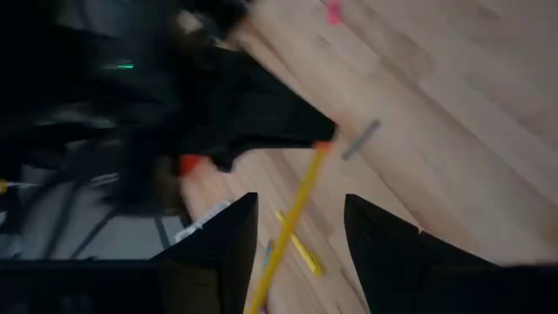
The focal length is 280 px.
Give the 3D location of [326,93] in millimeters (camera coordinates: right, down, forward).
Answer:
(86, -123, 530)

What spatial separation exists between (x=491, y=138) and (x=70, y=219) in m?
3.239

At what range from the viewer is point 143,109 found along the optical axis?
167 millimetres

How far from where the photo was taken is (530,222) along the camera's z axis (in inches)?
13.89

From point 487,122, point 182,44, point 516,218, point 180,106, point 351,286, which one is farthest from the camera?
point 351,286

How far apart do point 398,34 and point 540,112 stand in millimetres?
236

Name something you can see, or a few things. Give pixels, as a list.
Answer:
- shaft (281, 244)

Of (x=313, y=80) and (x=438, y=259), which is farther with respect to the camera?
(x=313, y=80)

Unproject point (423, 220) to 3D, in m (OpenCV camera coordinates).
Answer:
(0.210, 0.090, 0.414)

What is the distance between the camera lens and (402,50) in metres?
0.471

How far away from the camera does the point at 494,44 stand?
15.95 inches

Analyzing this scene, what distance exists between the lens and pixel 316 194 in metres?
0.508

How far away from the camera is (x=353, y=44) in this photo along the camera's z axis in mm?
518

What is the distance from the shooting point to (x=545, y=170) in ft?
1.163

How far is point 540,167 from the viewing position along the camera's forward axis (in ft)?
1.173

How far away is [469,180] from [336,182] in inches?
7.66

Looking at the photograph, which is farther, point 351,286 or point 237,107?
point 351,286

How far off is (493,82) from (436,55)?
0.300ft
